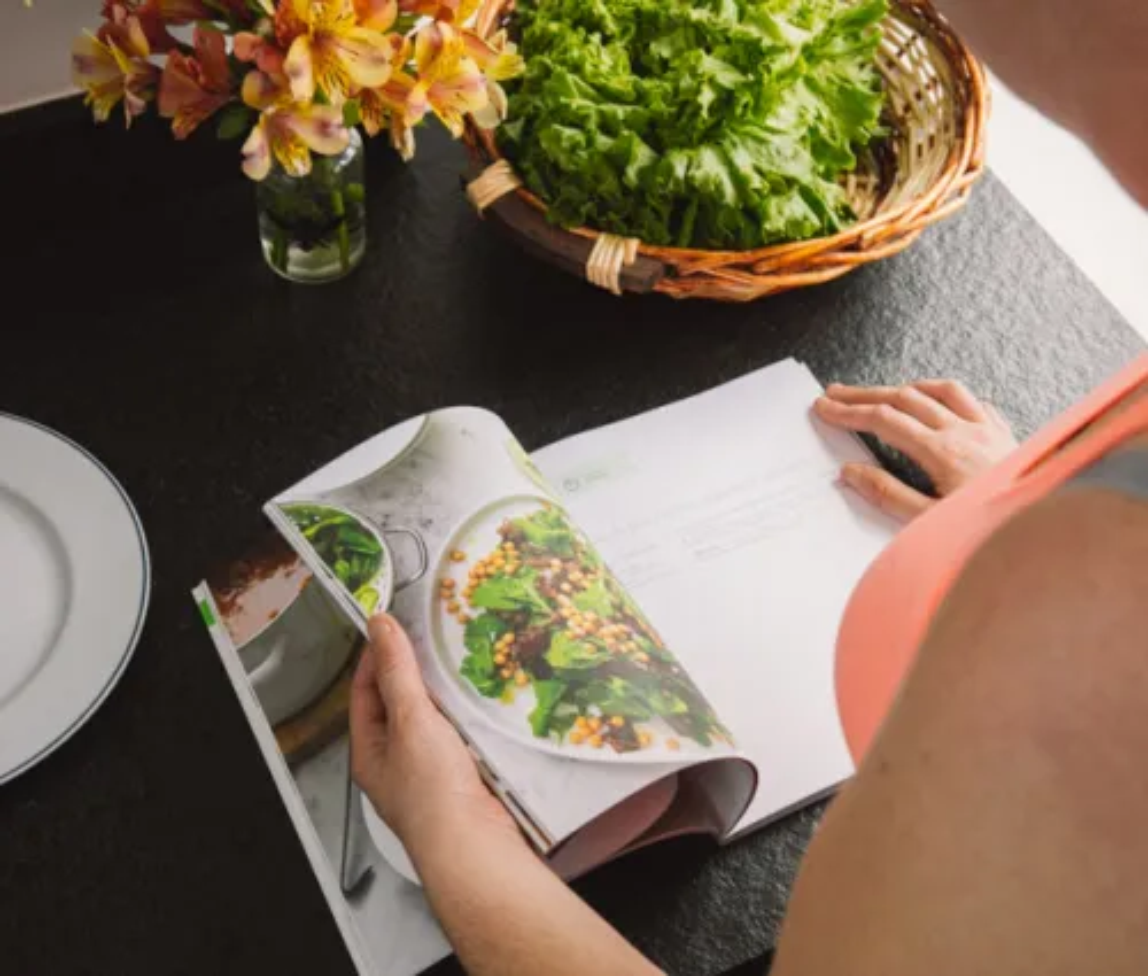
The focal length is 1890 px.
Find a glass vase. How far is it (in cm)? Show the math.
Position in the image: (315, 217)
Endpoints: (290, 279), (352, 129)
Size in pixels = sqrt((352 - 290)**2 + (279 - 129)**2) = 162 px
Physical size ~ 11.0 cm
Depth = focal length * physical size / size in pixels = 1890 * 11.0 / 162 = 128.3 cm
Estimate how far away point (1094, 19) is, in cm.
76.4
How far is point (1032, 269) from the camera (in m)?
1.43
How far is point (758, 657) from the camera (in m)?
1.18
